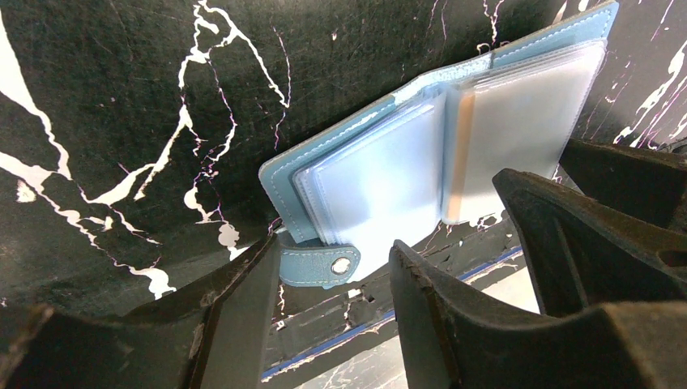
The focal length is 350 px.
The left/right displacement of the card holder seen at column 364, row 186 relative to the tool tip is 13 millimetres right.
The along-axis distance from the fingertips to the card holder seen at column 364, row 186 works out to 15 millimetres.
